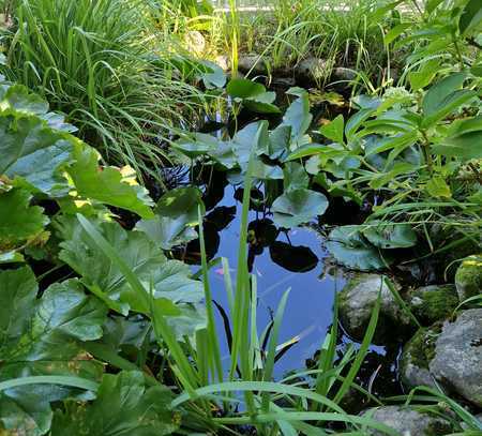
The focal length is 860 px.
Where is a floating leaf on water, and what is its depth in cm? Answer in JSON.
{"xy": [355, 250], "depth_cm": 320.8}
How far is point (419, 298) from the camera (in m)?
2.956
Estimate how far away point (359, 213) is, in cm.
358.7
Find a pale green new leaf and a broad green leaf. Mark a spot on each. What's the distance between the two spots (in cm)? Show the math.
Pale green new leaf: at (107, 183), depth ≈ 240.5 cm
Broad green leaf: at (138, 262), depth ≈ 228.0 cm
Difference in the image plane ≈ 23.8 cm
Depth difference = 240.5 − 228.0 = 12.5 cm
Distance = √(difference in the image plane² + depth difference²) = √(23.8² + 12.5²) = 26.9 cm
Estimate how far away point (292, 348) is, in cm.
286.9
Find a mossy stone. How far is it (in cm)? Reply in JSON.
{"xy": [365, 304], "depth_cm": 292.4}
